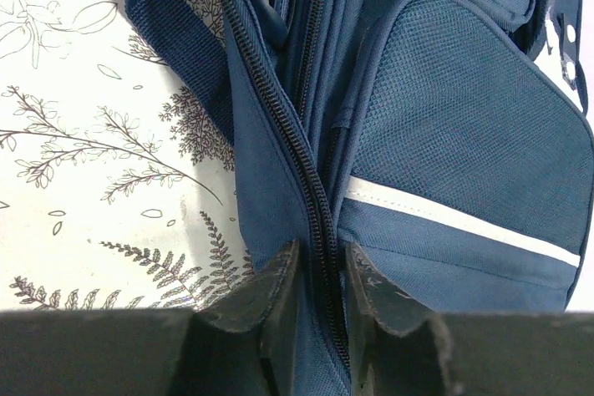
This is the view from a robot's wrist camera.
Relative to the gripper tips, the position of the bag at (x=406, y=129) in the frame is higher.
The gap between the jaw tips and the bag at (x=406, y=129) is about 6.7 cm.
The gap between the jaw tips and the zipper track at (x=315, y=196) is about 3.1 cm.
